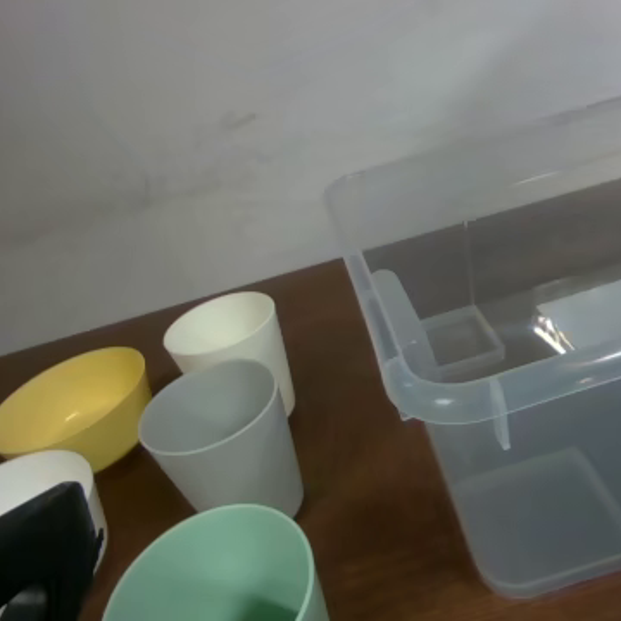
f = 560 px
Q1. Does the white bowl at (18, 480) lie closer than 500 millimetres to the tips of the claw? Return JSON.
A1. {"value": true}

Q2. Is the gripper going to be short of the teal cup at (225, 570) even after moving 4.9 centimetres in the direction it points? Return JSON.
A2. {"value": true}

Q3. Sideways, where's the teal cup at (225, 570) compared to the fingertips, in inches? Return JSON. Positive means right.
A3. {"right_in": -2.3}

